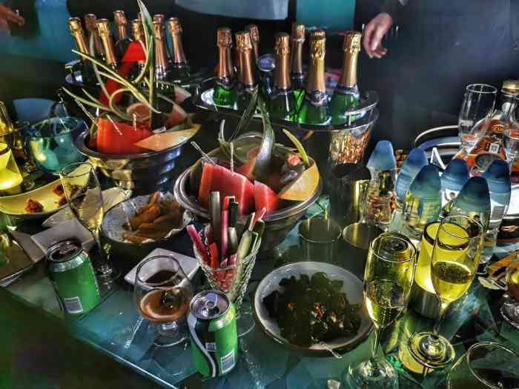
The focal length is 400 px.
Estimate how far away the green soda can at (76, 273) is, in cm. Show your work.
Endpoints: (60, 242), (86, 312)
Real size ≈ 12.7 cm
Size in the image = sqrt((86 - 60)^2 + (312 - 242)^2) = 75 px
Depth = focal length * real size / size in the image = 400 * 12.7 / 75 = 67.7 cm
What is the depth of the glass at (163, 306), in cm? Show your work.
Endpoints: (163, 254), (163, 346)
Real size ≈ 14.4 cm
Size in the image = 346 - 254 = 92 px
Depth = focal length * real size / size in the image = 400 * 14.4 / 92 = 62.6 cm
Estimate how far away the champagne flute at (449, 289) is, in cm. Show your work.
Endpoints: (469, 217), (420, 374)
Real size ≈ 23.1 cm
Size in the image = sqrt((469 - 420)^2 + (374 - 217)^2) = 164 px
Depth = focal length * real size / size in the image = 400 * 23.1 / 164 = 56.3 cm
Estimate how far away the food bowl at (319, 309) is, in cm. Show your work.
Endpoints: (252, 308), (366, 308)
Real size ≈ 18.4 cm
Size in the image = 366 - 252 = 114 px
Depth = focal length * real size / size in the image = 400 * 18.4 / 114 = 64.6 cm
